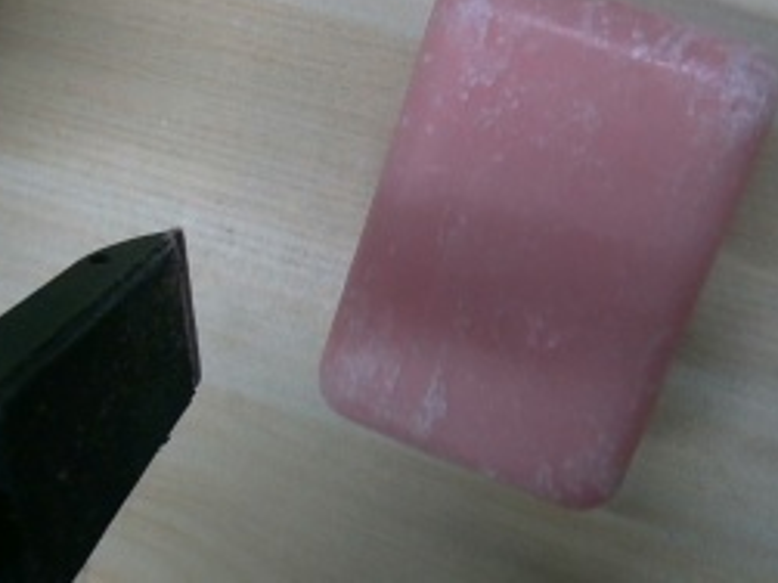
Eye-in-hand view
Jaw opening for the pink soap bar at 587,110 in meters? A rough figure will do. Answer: 0.05 meters
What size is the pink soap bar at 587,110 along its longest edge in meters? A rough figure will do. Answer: 0.07 meters
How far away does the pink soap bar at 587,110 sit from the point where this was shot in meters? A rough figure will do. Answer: 0.10 meters
